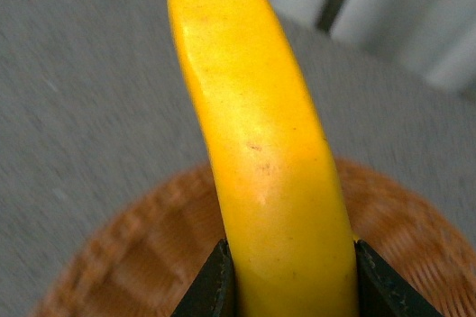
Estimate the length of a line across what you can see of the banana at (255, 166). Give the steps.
Actual size ≈ 2.9 cm
Opposite edges: (214, 174), (331, 154)
Apparent size = √((331 − 214)² + (174 − 154)²) = 119 px
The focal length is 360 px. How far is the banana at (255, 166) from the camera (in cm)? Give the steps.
Distance = focal length × actual size / apparent size = 360 × 2.9 / 119 = 8.8 cm
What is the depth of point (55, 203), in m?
0.237
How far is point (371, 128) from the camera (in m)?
0.310
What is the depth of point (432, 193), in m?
0.287
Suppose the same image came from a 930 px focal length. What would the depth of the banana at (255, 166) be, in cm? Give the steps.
Distance = focal length × actual size / apparent size = 930 × 2.9 / 119 = 22.7 cm
